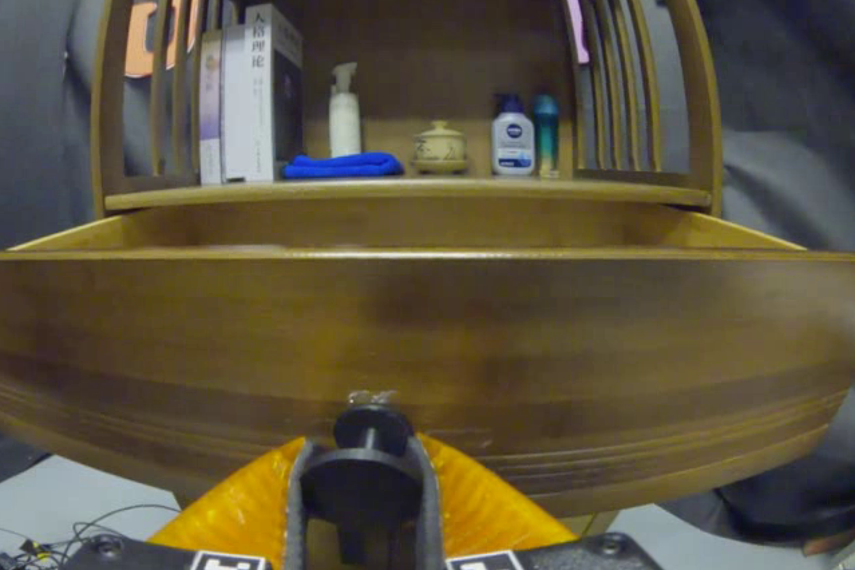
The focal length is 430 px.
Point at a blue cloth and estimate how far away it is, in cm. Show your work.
Position in the image: (360, 166)
Opposite edges: (285, 167), (400, 163)
Span in pixels = sqrt((400 - 285)**2 + (167 - 163)**2) = 115 px
Physical span ~ 13.9 cm
Depth = focal length * physical span / span in pixels = 430 * 13.9 / 115 = 52.0 cm
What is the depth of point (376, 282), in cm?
13.0
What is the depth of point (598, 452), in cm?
13.9
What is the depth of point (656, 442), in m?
0.136
